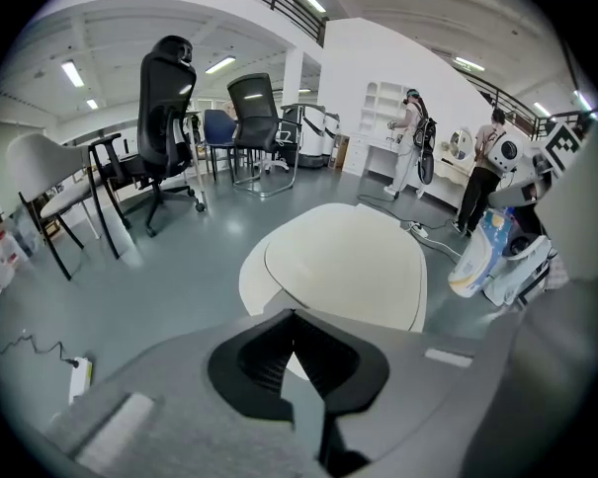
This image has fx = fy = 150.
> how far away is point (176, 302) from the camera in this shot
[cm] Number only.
45.6
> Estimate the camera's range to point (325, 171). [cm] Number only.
253.5
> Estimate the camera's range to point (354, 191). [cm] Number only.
180.2
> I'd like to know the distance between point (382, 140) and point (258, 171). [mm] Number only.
2010
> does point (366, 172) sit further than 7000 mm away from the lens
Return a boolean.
False
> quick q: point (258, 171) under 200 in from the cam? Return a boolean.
True
